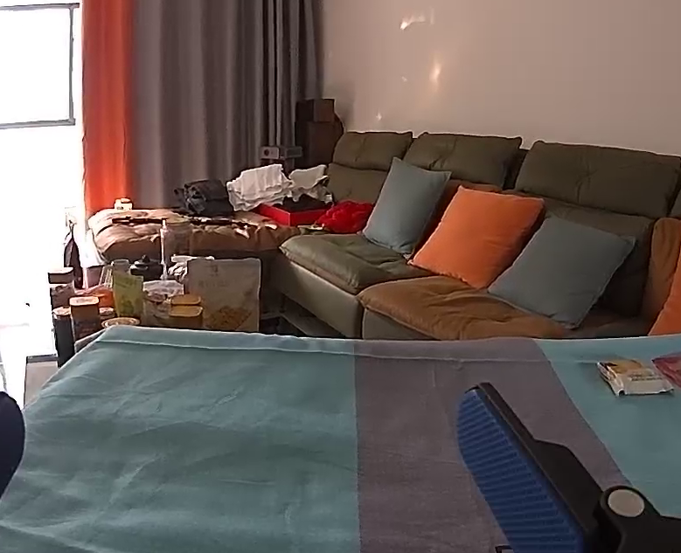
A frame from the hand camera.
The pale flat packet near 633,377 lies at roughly 37 cm from the camera.
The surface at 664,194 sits 138 cm from the camera.
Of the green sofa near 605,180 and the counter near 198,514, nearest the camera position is the counter.
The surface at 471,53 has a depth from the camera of 227 cm.
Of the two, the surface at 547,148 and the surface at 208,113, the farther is the surface at 208,113.
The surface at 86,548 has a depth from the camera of 19 cm.
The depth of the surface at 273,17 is 330 cm.
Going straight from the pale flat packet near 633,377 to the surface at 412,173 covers 190 cm.
